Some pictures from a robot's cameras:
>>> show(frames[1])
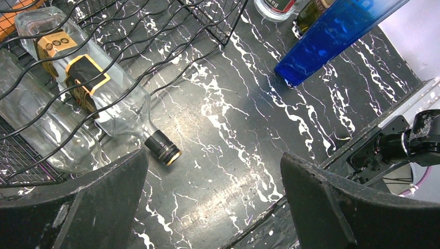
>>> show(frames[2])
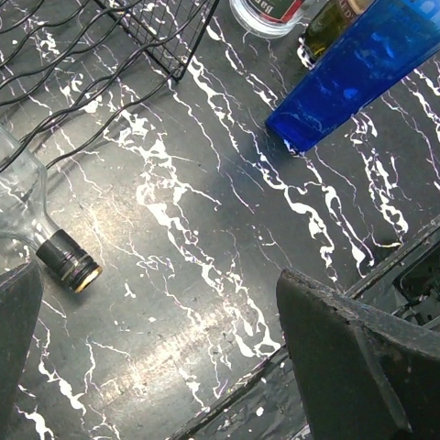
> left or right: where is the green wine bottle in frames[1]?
right
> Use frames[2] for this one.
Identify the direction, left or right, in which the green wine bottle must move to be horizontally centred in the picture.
left
